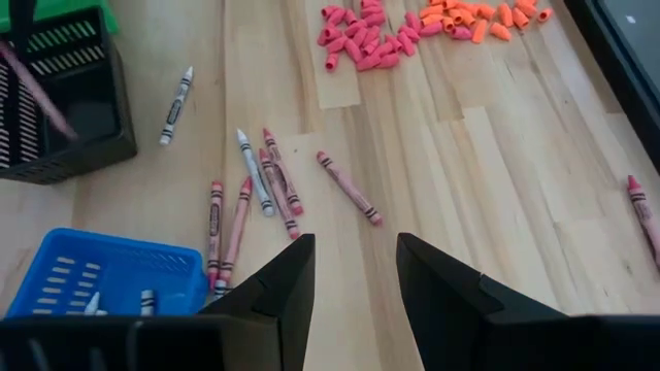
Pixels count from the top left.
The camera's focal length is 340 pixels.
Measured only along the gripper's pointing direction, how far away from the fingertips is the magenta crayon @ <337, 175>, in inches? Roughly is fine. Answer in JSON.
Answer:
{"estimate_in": 7}
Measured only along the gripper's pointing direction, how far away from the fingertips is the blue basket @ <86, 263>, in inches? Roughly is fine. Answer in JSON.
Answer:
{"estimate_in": 5}
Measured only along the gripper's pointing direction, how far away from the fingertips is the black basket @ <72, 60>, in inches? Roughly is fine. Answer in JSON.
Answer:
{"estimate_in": 11}
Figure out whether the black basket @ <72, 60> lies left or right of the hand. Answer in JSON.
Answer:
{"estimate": "left"}
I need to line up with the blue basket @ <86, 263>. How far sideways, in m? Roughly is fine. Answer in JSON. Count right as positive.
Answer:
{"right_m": -0.20}
